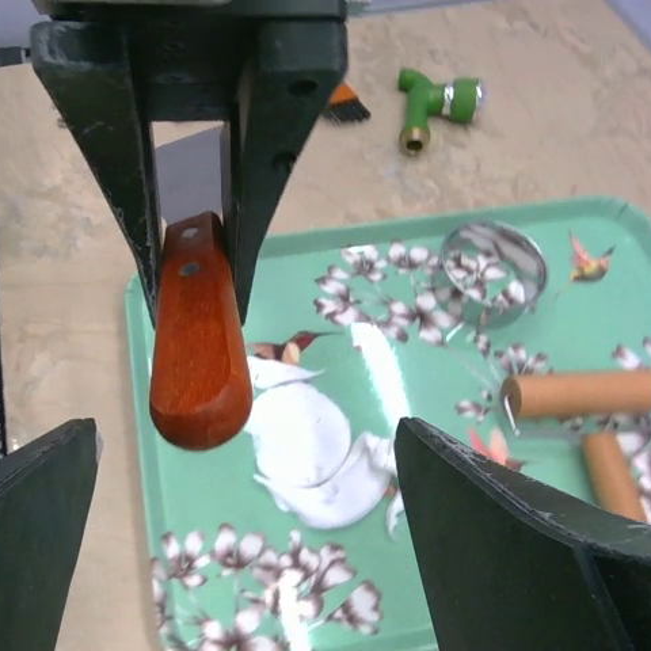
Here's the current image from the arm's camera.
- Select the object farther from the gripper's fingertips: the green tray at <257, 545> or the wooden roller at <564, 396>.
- the wooden roller
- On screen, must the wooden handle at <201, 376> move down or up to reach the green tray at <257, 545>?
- down
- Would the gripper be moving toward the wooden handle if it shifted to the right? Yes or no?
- no
